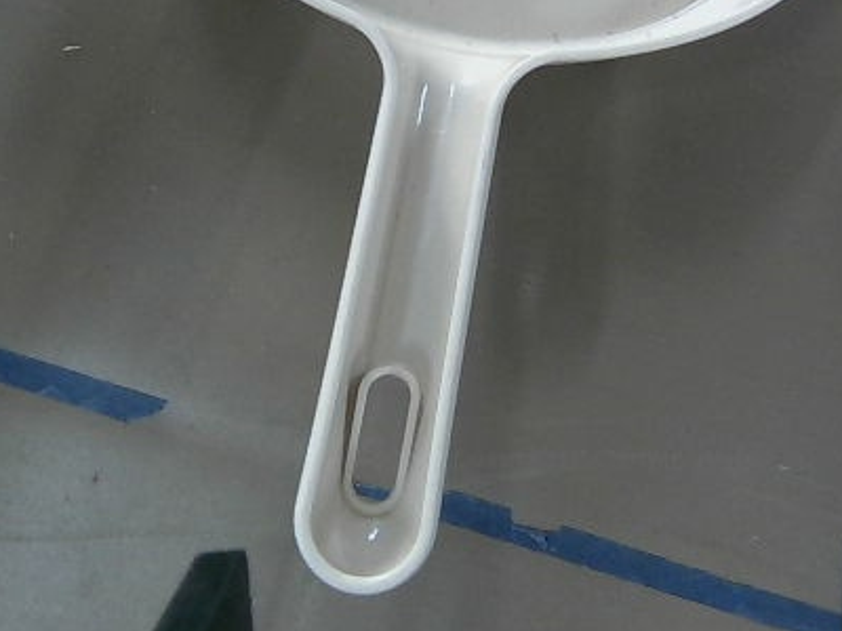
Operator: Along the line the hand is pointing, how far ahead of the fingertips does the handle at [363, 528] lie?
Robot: about 5.8 centimeters
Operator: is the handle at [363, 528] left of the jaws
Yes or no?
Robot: yes
